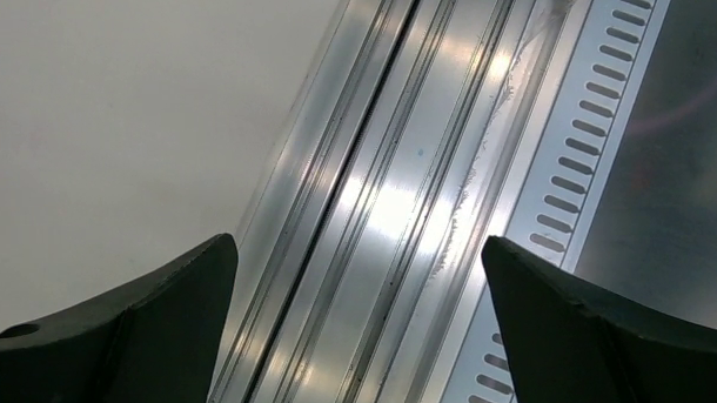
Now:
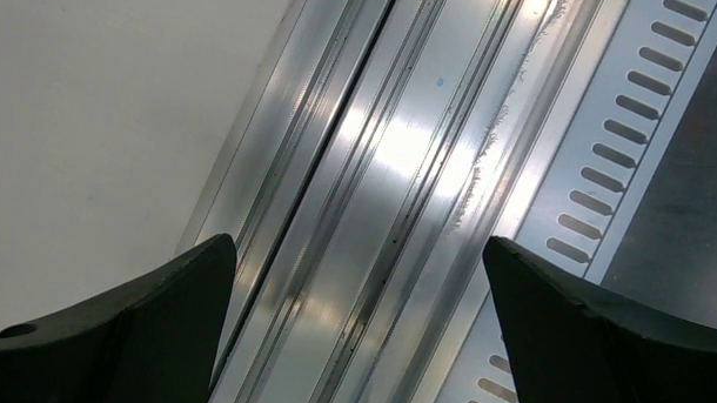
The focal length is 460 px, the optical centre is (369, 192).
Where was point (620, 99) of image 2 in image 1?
[561, 159]
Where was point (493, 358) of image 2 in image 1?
[479, 377]
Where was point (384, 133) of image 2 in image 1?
[377, 197]
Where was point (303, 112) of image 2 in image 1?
[307, 185]
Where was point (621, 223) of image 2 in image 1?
[572, 258]
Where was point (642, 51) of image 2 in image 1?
[574, 122]
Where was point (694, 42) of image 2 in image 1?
[612, 115]
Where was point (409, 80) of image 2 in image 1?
[395, 151]
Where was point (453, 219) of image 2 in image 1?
[437, 262]
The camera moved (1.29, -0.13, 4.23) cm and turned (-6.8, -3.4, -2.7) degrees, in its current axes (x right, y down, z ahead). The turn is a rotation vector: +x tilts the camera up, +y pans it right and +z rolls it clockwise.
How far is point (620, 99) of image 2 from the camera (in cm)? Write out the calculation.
Match in image 1: (561, 159)
Lens distortion: small
With the camera's turn undone = (561, 159) rotated by (6.8, 3.4, 2.7) degrees = (600, 112)
Disparity in x = 600 - 620 = -20 px
Pixels from centre = 600 - 369 = 231 px
Depth = (focal length × move right - pixels from centre × move ahead) / disparity = (460 × 1.29 - 231 × 4.23) / (-20) = (593.4 - 977.13) / (-20) = -383.73 / (-20) = 19.2 cm
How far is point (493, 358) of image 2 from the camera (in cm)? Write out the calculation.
Match in image 1: (479, 377)
Lens distortion: small
With the camera's turn undone = (479, 377) rotated by (6.8, 3.4, 2.7) degrees = (496, 324)
Disparity in y = 324 - 358 = -34 px
Pixels from centre = 324 - 192 = 132 px
Depth = (focal length × move down - pixels from centre × move ahead) / disparity = (460 × (-0.13) - 132 × 4.23) / (-34) = (-59.8 - 558.36) / (-34) = -618.16 / (-34) = 18.2 cm
